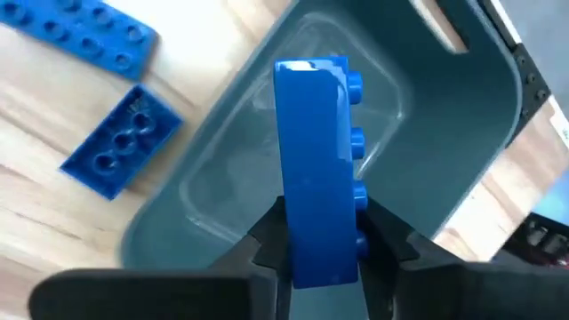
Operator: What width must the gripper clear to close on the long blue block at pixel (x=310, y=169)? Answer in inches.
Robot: Approx. 0.7 in
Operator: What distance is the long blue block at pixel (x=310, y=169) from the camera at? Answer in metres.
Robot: Approx. 0.077 m
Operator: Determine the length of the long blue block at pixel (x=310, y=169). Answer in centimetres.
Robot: Approx. 6.1 cm
